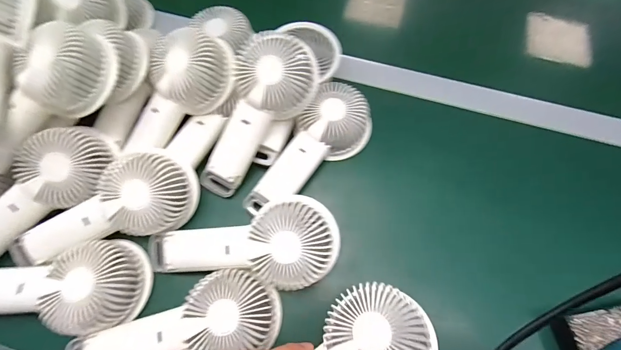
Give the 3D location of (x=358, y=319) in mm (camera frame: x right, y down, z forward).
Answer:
(38, 113, 240)

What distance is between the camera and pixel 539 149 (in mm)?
522

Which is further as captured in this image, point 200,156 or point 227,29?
point 227,29

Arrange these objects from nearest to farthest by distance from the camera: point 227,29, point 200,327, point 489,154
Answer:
1. point 200,327
2. point 227,29
3. point 489,154

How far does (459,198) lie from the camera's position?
2.119 feet

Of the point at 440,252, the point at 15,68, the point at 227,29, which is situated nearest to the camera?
the point at 15,68

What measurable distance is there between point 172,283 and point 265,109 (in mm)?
202

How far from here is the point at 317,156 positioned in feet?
1.107

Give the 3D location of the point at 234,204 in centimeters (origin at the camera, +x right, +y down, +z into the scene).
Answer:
(-8.6, 3.3, 34.9)

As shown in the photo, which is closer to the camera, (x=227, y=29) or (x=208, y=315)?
(x=208, y=315)

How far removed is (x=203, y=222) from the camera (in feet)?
1.117

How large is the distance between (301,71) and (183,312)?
0.253 metres

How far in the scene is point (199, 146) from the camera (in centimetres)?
34.2

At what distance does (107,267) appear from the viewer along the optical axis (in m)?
0.287

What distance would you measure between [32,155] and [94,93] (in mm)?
88

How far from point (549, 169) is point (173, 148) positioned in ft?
1.912

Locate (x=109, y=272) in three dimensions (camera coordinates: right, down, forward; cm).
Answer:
(-18.5, 9.0, 28.4)

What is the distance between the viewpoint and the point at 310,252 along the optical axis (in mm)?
281

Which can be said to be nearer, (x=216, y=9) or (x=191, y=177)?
(x=191, y=177)

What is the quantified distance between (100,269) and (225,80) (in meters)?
0.219

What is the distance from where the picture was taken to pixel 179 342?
264 mm

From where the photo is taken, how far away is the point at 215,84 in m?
0.326

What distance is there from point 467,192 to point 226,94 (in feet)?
1.723
